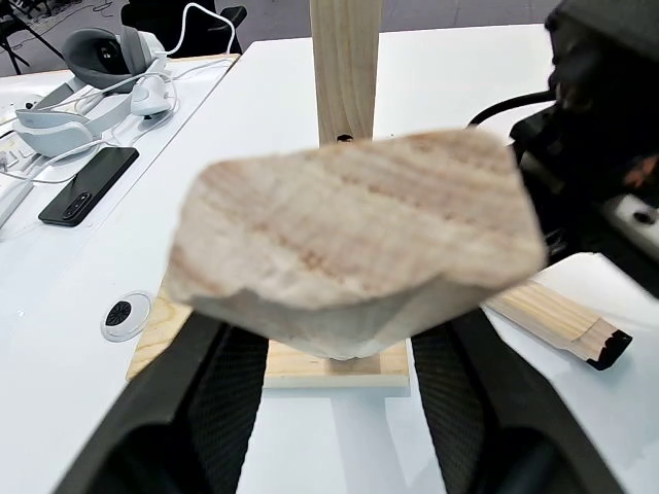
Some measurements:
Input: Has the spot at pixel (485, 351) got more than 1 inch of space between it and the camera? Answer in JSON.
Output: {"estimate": true}
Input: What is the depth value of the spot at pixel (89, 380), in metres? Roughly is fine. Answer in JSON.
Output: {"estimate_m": 0.30}
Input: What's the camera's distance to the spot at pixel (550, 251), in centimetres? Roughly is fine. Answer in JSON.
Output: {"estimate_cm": 17}
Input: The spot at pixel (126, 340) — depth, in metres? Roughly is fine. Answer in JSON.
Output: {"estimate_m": 0.32}
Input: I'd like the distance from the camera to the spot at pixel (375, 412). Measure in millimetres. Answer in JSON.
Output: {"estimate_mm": 242}
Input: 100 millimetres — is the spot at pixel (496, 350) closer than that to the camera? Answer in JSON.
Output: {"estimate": true}
